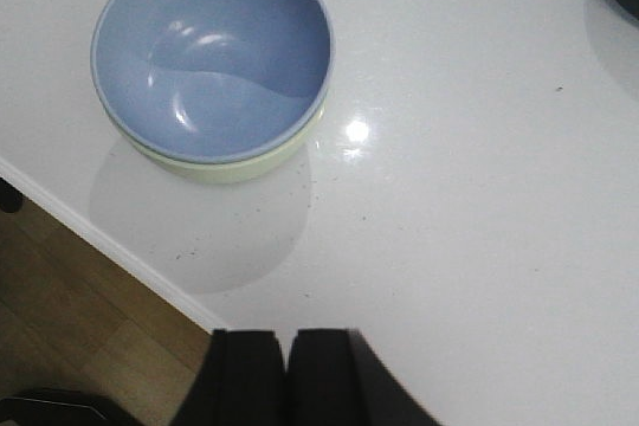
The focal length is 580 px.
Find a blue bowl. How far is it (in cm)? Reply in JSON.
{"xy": [212, 42], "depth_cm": 38.3}
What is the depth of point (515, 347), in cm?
33.0
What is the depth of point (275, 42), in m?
0.372
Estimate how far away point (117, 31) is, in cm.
34.2
